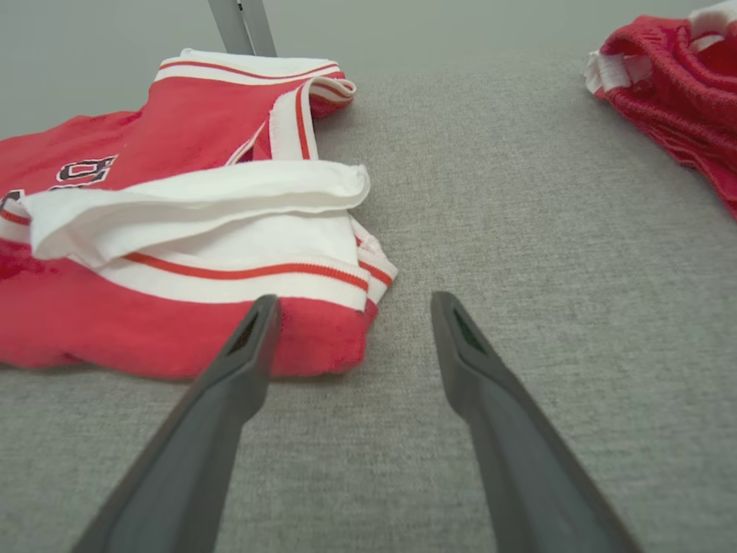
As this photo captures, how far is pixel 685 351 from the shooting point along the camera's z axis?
112 millimetres

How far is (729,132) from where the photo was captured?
0.467 ft

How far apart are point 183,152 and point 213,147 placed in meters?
0.017

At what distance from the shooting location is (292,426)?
0.358 ft

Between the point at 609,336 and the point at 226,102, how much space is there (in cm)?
24.6

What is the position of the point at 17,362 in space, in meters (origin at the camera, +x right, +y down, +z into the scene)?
(-0.130, 0.032, 0.128)

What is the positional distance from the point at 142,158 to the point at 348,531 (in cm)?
20.7

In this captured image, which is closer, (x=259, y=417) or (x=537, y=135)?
(x=259, y=417)

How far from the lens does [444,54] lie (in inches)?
22.13

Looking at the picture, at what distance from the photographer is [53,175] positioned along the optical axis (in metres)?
0.232

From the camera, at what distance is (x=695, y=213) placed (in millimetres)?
147

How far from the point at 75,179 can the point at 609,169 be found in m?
0.293

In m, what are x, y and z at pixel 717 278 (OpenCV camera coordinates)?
(0.113, 0.001, 0.127)

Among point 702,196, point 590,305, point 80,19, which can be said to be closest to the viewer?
point 590,305

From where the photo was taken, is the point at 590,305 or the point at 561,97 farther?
the point at 561,97

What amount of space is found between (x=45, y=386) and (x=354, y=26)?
0.578m

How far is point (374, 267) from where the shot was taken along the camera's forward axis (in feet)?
0.431

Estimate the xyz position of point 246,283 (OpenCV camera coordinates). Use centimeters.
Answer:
(-4.0, 0.2, 12.0)

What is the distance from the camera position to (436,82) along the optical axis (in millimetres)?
267

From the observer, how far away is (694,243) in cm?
13.8

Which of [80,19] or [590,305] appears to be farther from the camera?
[80,19]

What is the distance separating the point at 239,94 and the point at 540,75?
0.652 ft

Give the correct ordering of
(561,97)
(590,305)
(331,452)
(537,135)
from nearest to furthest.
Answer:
1. (331,452)
2. (590,305)
3. (537,135)
4. (561,97)
